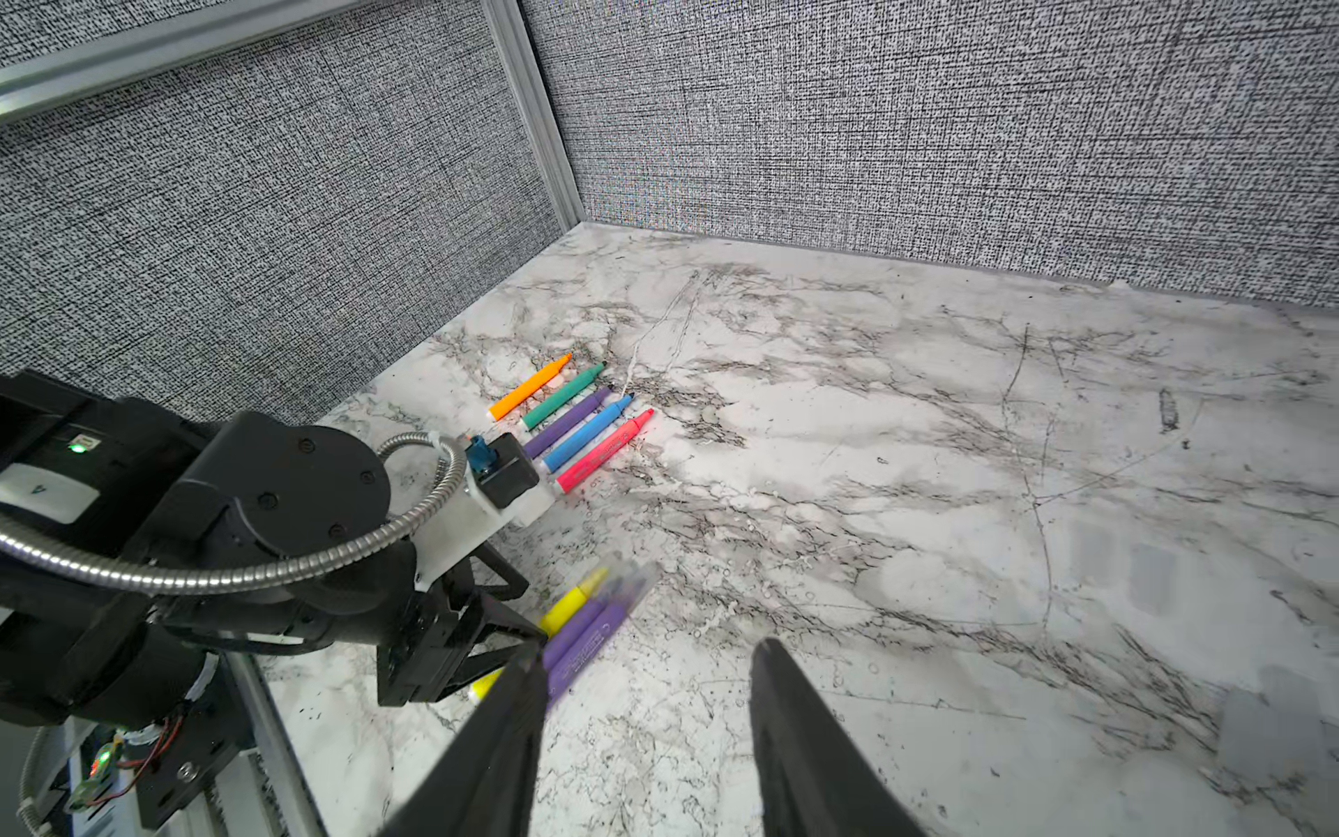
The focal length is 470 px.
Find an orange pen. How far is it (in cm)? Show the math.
Position in the image: (551, 370)
Edge pixels: (491, 416), (572, 355)
Size in the image = √((572 − 491)² + (416 − 355)²) = 101 px
Physical size ≈ 11.8 cm
Depth = focal length × physical size ÷ size in the image = 470 × 11.8 ÷ 101 = 54.9 cm
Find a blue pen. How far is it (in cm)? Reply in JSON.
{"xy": [588, 431], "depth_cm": 47.5}
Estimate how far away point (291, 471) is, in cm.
19.2
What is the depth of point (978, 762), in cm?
24.6
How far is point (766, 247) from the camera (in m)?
0.655
